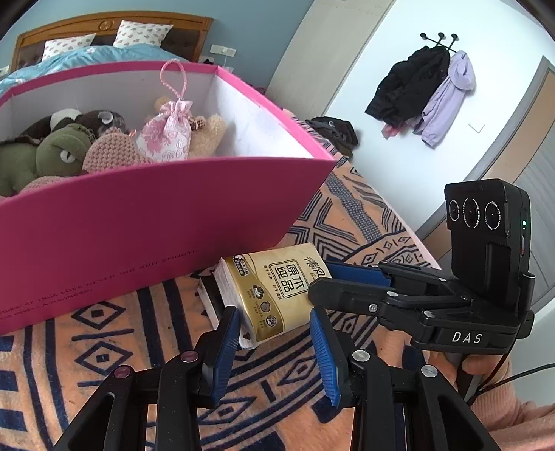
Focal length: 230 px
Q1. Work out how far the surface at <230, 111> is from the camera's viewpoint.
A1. Approx. 0.26 metres.

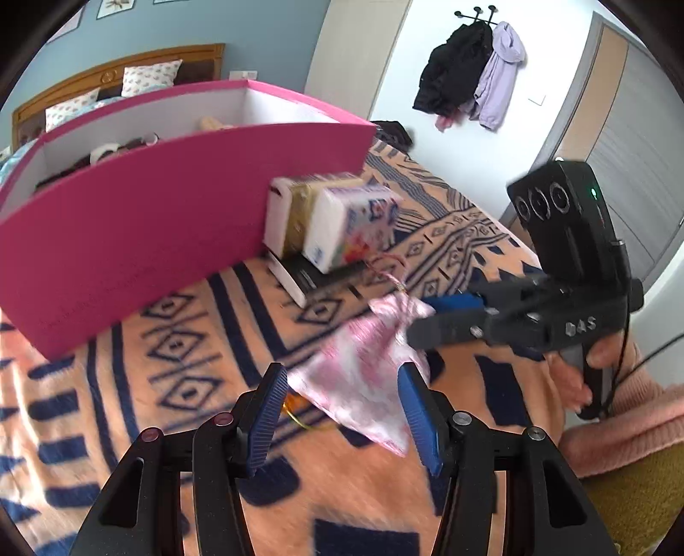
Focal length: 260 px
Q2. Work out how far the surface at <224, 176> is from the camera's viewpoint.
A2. Approx. 0.13 metres.

